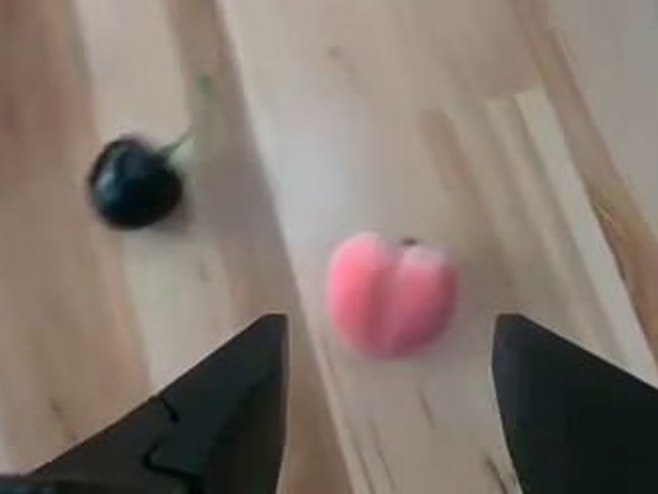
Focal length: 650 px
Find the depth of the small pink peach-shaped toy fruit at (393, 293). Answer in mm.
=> 154mm.
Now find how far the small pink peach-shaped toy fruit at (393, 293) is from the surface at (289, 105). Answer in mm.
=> 70mm.
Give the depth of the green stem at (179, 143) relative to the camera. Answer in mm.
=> 189mm.
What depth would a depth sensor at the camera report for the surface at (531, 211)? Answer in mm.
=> 183mm.
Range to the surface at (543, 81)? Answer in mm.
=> 193mm.
